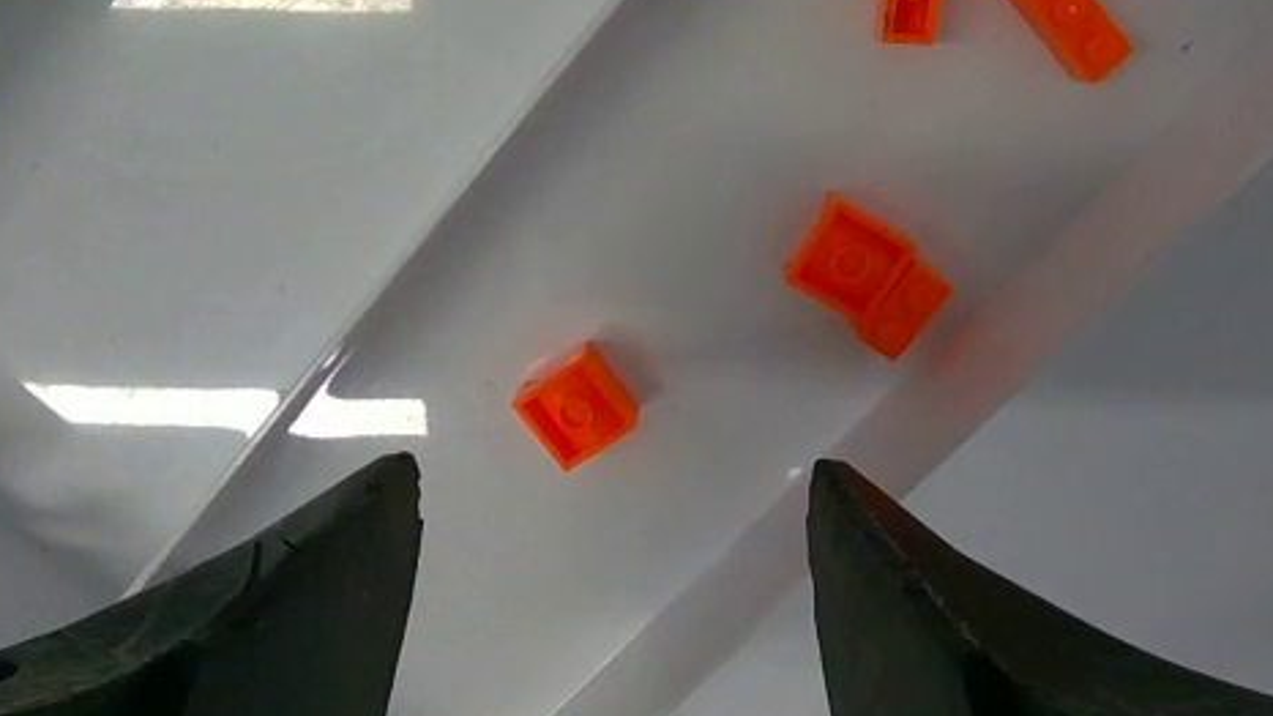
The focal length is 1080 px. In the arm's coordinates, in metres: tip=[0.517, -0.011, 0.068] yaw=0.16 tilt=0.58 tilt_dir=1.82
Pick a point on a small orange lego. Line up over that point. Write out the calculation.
Small orange lego: at (580, 408)
Going straight down, the gripper lands at: (630, 391)
Gap right in the image ≈ -0.009 m
Gap up in the image ≈ -0.004 m
Image right, in the arm's axes = (cos(yaw), sin(yaw)) = (cos(0.16), sin(0.16)) = (0.987, 0.159)
Image up, in the arm's axes = (-sin(yaw), cos(yaw)) = (-0.159, 0.987)
Move = gap right × image right + gap up × image up = -0.009 × (0.987, 0.159) + (-0.004) × (-0.159, 0.987) = (-0.008, -0.005) m
Goal = tip + move = (0.517, -0.011) + (-0.008, -0.005) = (0.509, -0.016) m
Distance to move = √((-0.008)² + (-0.005)²) = 0.009 m
Already lined up (within 0.02 m)? 0.009 < 0.02, so yes
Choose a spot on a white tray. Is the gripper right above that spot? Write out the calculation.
White tray: at (58, 342)
Going straight down, the gripper lands at: (630, 391)
Gap right in the image ≈ -0.106 m
Gap up in the image ≈ 0.005 m
Image right, in the arm's axes = (cos(yaw), sin(yaw)) = (cos(0.16), sin(0.16)) = (0.987, 0.159)
Image up, in the arm's axes = (-sin(yaw), cos(yaw)) = (-0.159, 0.987)
Move = gap right × image right + gap up × image up = -0.106 × (0.987, 0.159) + 0.005 × (-0.159, 0.987) = (-0.105, -0.012) m
Goal = tip + move = (0.517, -0.011) + (-0.105, -0.012) = (0.412, -0.023) m
Distance to move = √((-0.105)² + (-0.012)²) = 0.106 m
Lined up (within 0.02 m)? 0.106 ≥ 0.02, so no
